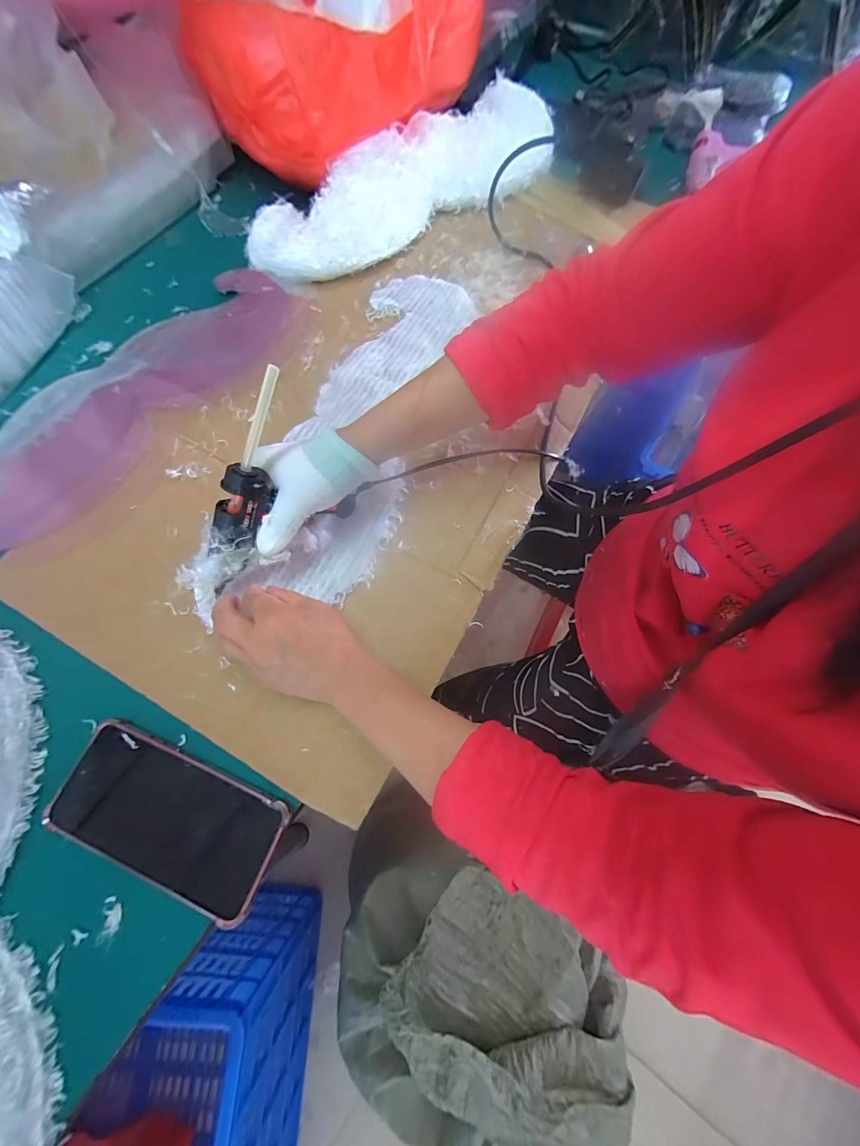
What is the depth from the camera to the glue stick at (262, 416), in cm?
26.3
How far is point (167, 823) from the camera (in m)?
0.279
